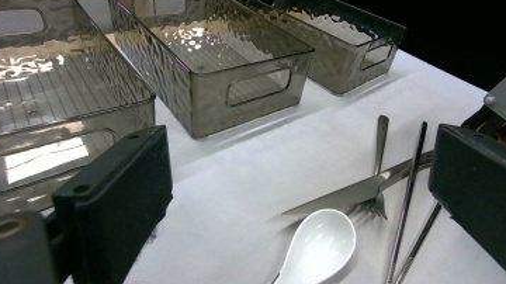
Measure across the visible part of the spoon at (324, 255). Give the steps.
Physical size: about 4.4 cm
Edge pixels: (291, 241), (345, 264)
Apparent size = sqrt((345 - 291)^2 + (264 - 241)^2) = 59 px
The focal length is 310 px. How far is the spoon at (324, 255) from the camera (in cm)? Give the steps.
Distance = focal length * physical size / apparent size = 310 * 4.4 / 59 = 23.1 cm
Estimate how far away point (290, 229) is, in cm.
24.7
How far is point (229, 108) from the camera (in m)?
0.313
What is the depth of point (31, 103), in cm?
31.0
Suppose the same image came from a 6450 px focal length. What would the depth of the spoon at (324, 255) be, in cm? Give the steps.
Distance = focal length * physical size / apparent size = 6450 * 4.4 / 59 = 481.0 cm
